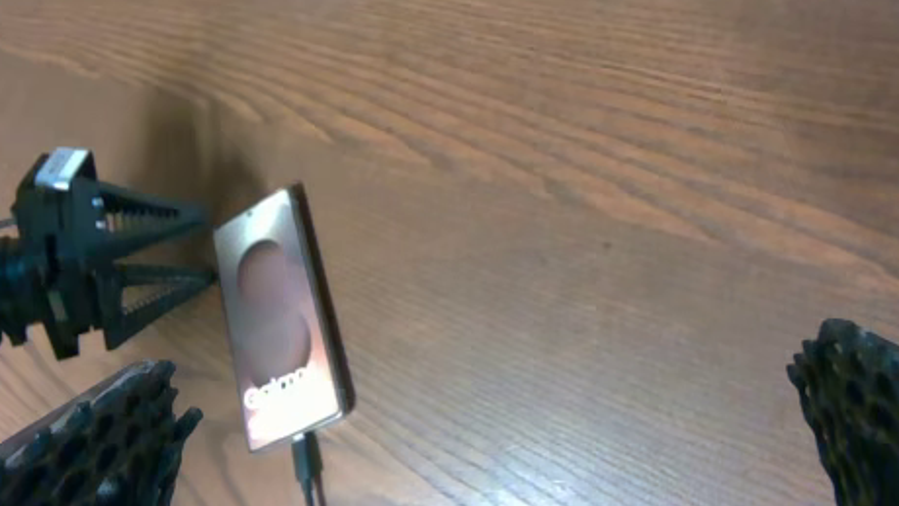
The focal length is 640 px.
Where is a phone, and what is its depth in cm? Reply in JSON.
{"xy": [296, 391], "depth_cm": 39.8}
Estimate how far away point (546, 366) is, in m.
0.350
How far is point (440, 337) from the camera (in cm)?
38.0
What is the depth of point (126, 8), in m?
0.617
